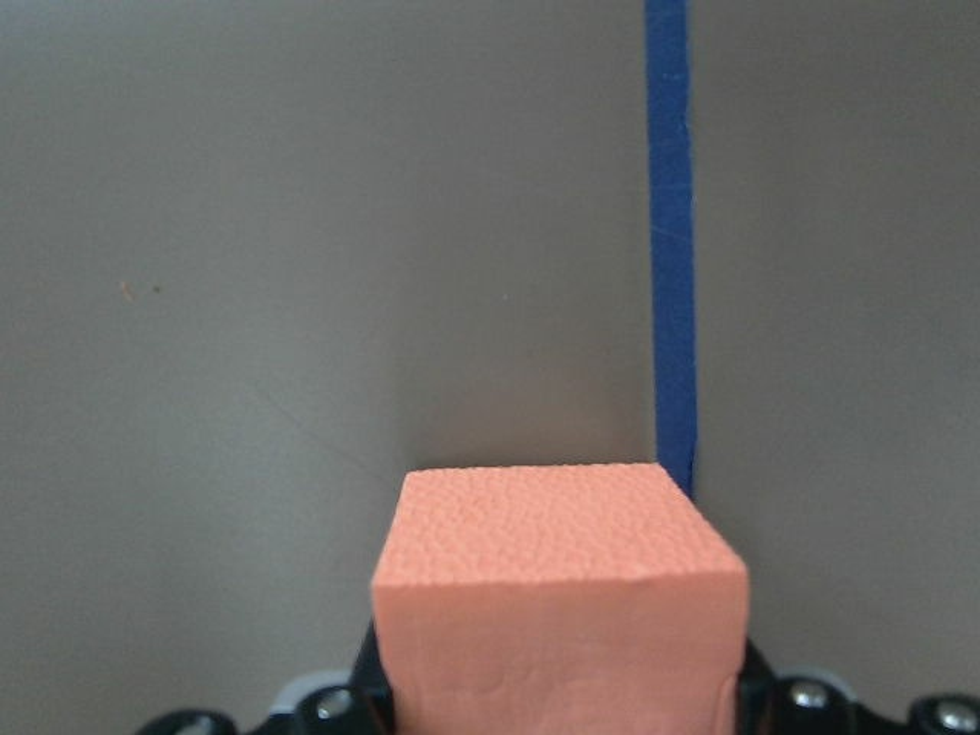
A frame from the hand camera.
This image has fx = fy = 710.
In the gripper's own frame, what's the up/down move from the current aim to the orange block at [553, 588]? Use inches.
Up 1.1 inches.
